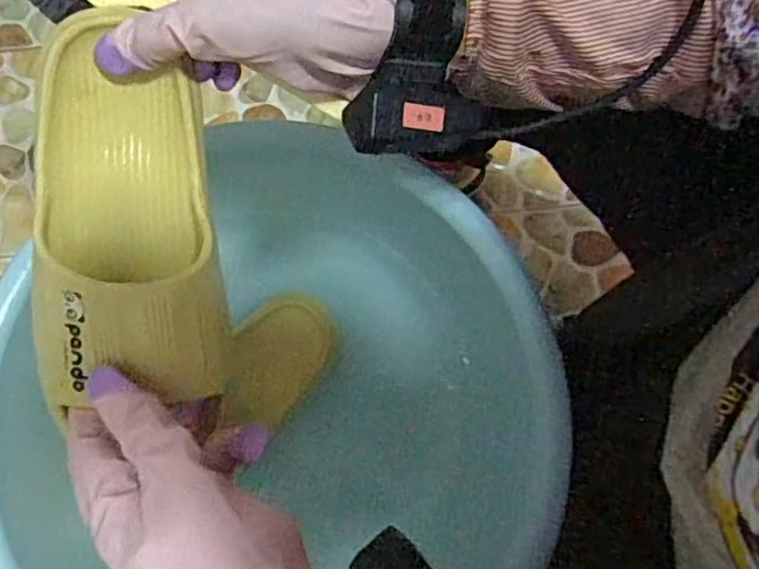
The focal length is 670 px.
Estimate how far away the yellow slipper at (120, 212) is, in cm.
34.3
